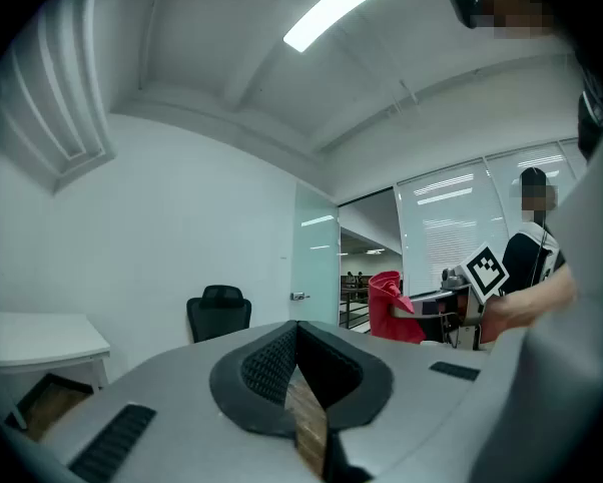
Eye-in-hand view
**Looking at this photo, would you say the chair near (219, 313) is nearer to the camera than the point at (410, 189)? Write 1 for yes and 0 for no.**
1

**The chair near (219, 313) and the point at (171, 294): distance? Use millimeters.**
414 mm or so.

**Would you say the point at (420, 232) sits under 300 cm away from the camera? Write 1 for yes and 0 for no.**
1

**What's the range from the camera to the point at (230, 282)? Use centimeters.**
It's 124.0 cm away.

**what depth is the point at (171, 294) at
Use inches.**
Somewhere near 35.7 in.

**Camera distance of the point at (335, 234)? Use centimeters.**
The camera is 220.5 cm from the point at (335, 234).

